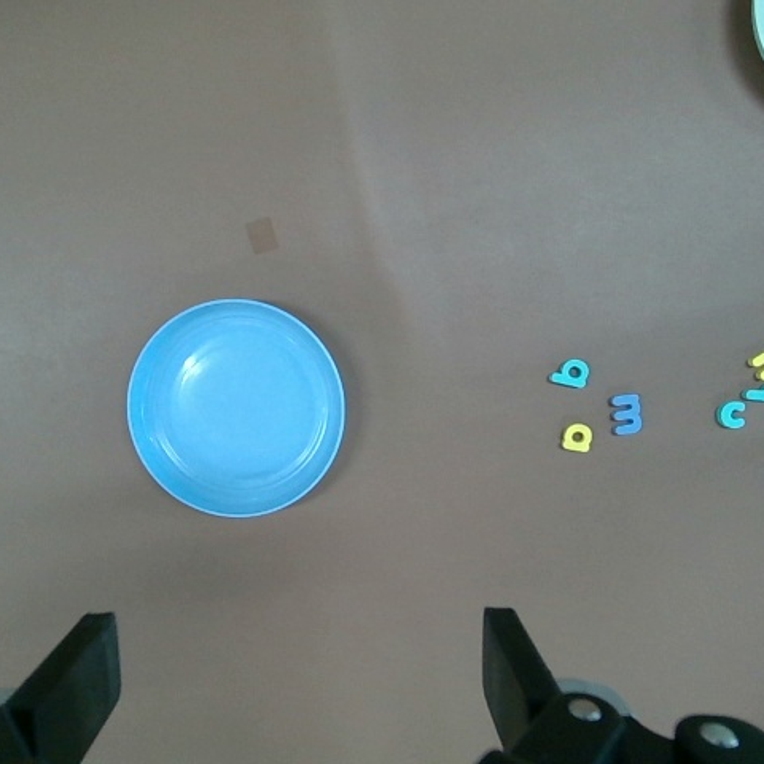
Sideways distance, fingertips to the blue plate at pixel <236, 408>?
89 mm left

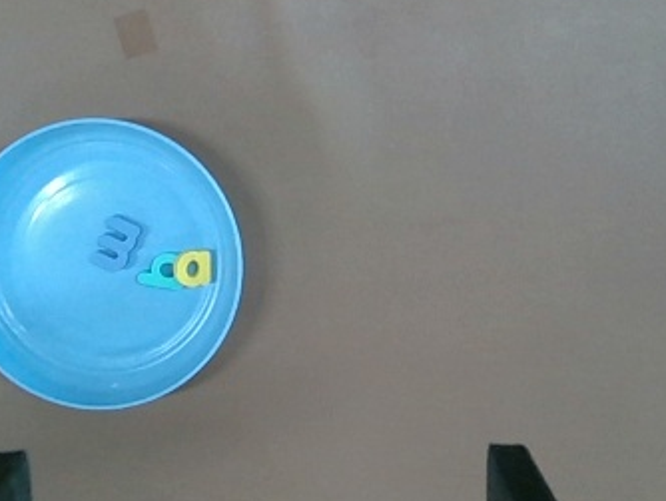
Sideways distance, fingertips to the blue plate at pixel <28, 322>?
188 mm left

